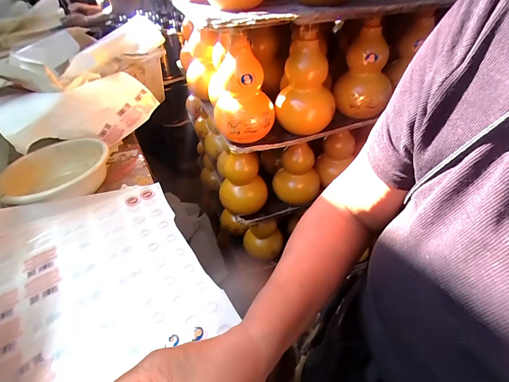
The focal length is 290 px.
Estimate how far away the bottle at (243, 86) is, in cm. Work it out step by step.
Endpoints: (243, 31), (242, 143)
True size ~ 18.3 cm
Size in pixels = sqrt((243 - 242)**2 + (143 - 31)**2) = 112 px
Distance = focal length * true size / size in pixels = 290 * 18.3 / 112 = 47.4 cm
